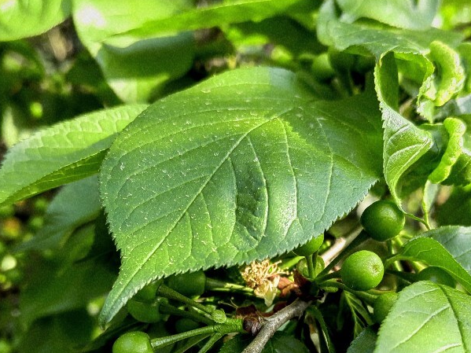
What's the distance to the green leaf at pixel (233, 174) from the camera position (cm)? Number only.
19.1
